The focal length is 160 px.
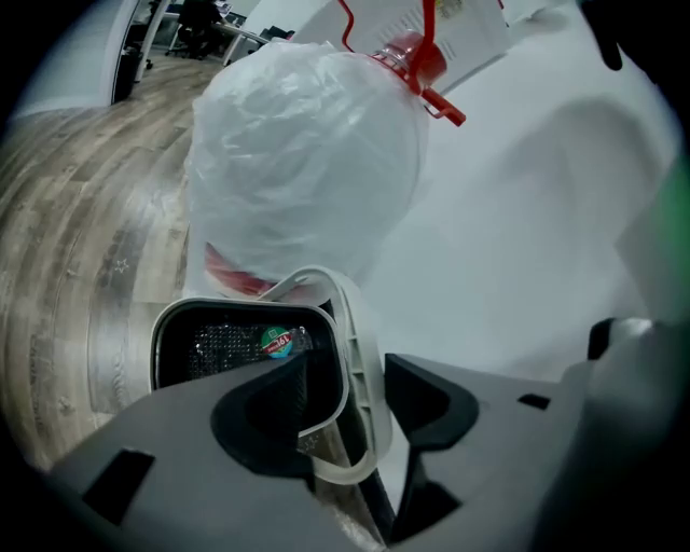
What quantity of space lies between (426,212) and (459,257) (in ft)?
0.316

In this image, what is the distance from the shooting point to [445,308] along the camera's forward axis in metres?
0.225

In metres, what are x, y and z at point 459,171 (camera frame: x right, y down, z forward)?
(0.193, -0.174, 0.210)

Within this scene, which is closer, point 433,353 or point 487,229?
point 487,229

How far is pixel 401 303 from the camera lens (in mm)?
282

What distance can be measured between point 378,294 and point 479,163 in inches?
11.62

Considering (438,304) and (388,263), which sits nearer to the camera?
(438,304)

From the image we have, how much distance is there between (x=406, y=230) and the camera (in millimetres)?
282

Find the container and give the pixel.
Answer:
[233, 346]

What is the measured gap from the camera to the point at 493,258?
18.0cm

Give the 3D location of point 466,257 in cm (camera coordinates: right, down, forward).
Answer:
(18.1, -2.9, 20.8)

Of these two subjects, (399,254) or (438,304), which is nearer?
(438,304)

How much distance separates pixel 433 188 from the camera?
244 mm

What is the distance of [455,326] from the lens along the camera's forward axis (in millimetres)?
212

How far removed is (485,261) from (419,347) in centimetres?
17.0

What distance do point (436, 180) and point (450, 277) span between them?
0.172m

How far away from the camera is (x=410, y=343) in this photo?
0.856 feet

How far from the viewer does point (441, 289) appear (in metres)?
0.233

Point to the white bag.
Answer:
(302, 162)
